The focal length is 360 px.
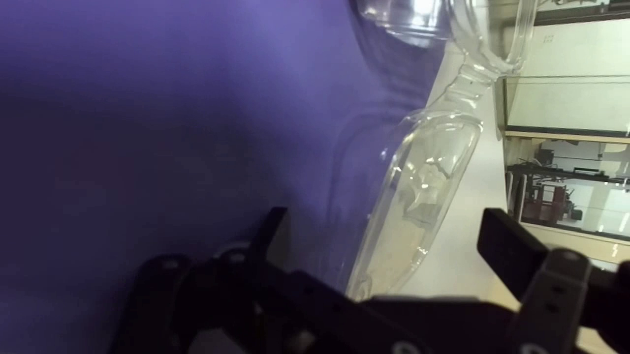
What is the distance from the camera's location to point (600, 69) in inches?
161.14

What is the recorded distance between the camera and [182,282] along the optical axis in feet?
0.325

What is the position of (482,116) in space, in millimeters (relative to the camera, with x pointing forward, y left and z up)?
(456, -209, 79)

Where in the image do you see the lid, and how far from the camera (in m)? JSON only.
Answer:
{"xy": [418, 201], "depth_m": 0.303}

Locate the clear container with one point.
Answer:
[413,23]

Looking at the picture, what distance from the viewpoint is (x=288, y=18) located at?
141mm

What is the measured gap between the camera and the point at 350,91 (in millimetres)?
188

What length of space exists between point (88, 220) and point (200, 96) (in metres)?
0.048

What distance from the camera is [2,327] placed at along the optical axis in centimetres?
8.1

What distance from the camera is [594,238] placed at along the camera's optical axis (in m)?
5.329

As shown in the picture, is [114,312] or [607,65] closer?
[114,312]

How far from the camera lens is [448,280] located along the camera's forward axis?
44.1 cm

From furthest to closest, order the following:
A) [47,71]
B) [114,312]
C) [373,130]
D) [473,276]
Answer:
[473,276], [373,130], [114,312], [47,71]

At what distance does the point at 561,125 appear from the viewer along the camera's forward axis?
465.1 centimetres

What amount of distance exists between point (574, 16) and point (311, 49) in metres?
5.168

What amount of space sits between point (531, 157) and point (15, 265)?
6.192 metres

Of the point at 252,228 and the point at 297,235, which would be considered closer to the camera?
the point at 252,228

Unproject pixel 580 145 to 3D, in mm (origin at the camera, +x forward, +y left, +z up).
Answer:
(4868, -3549, 450)
